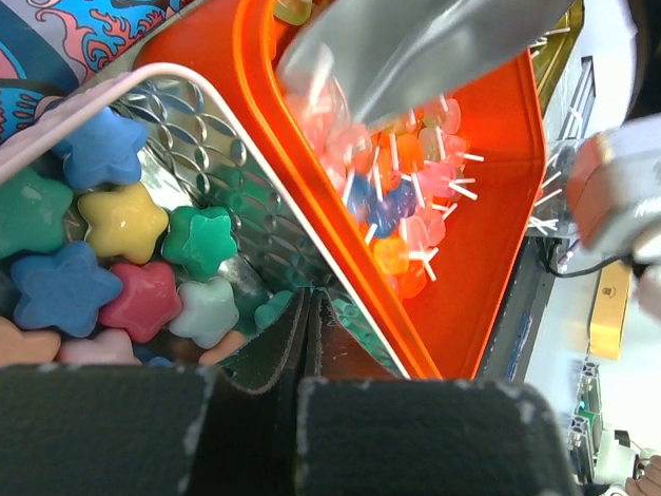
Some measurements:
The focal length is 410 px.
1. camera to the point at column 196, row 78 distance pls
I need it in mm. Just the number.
87
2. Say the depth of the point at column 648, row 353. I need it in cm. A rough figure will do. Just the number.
113
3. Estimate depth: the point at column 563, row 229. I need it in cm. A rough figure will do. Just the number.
39
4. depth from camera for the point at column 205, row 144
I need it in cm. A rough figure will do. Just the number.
11
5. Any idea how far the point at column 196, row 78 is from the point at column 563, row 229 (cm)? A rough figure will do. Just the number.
39
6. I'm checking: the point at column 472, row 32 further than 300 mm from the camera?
No.
